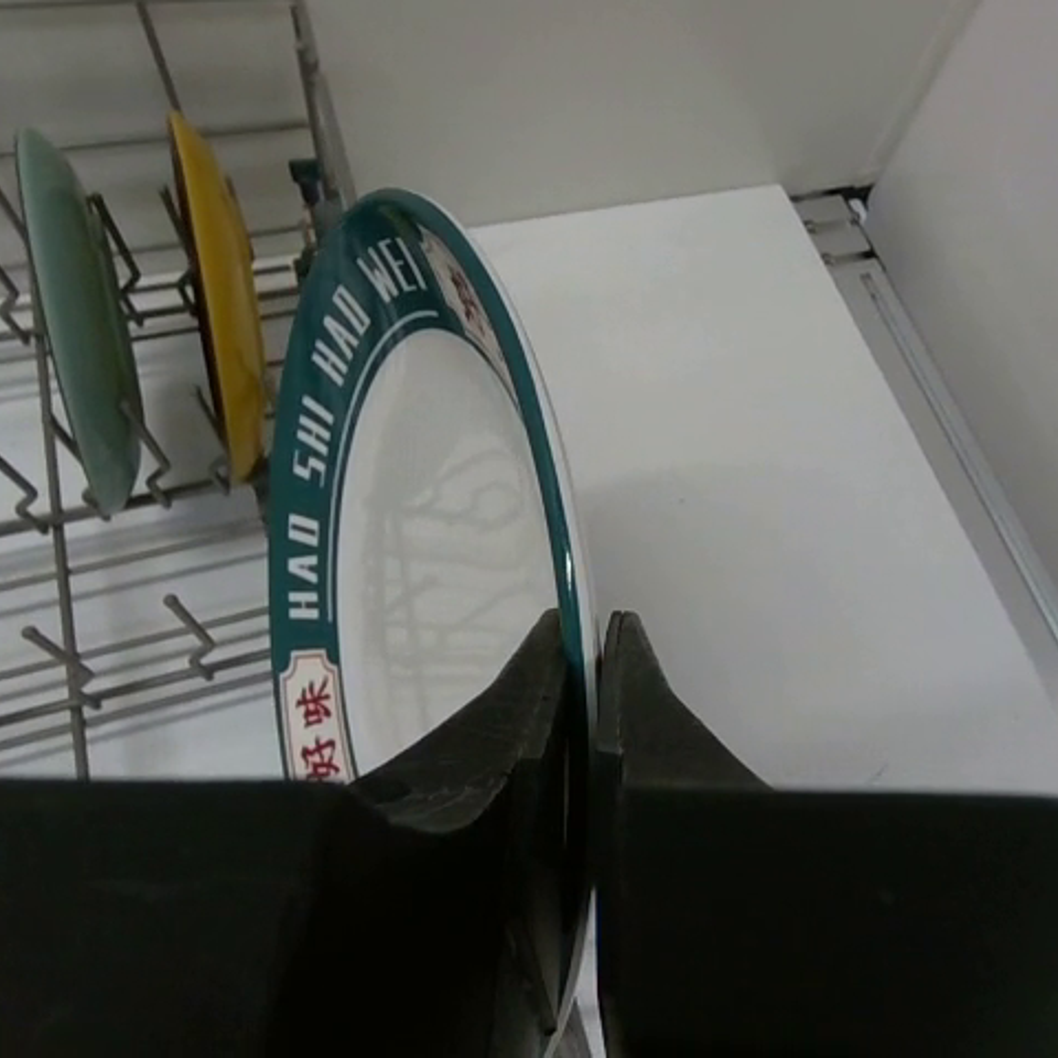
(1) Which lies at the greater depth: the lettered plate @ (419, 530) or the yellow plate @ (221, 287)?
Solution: yellow plate
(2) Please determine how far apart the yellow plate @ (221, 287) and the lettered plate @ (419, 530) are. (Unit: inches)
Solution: 5.4
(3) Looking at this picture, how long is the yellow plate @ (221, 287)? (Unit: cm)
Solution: 12.8
